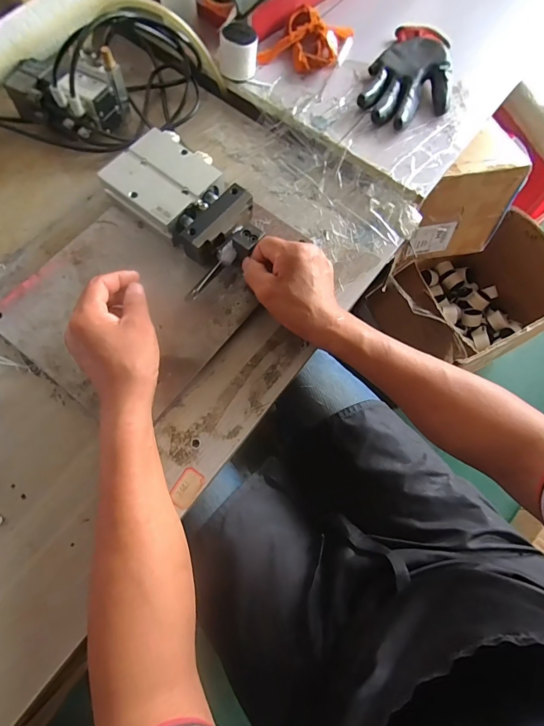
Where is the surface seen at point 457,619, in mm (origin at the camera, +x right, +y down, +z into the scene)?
(131, 181, 256)

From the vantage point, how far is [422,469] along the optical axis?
48.7cm

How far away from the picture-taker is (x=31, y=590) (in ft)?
1.092

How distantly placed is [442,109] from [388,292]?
43.4 centimetres

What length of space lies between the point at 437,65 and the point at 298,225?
1.015ft

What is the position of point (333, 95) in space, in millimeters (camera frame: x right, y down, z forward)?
(88, -384, 520)

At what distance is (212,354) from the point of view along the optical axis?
1.308 ft

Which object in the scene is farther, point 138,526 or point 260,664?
point 260,664

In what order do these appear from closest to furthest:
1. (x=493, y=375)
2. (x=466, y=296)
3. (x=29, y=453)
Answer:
(x=29, y=453) < (x=466, y=296) < (x=493, y=375)

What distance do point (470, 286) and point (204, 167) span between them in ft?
3.349

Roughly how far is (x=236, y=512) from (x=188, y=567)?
0.146 m

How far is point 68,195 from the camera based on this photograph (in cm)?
47.0

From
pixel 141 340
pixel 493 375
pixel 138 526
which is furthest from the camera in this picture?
pixel 493 375

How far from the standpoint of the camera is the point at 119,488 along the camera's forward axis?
30.6cm

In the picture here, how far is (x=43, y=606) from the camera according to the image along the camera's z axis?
0.330m

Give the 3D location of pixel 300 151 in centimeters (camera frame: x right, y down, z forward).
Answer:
(3.9, -29.2, 49.9)

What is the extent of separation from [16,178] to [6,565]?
18.13 inches

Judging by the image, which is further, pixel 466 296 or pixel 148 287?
pixel 466 296

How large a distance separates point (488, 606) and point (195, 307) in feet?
1.214

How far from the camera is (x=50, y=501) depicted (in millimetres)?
359

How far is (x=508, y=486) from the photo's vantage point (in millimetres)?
363

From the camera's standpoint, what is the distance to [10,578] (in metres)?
0.337

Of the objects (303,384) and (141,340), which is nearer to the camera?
(141,340)
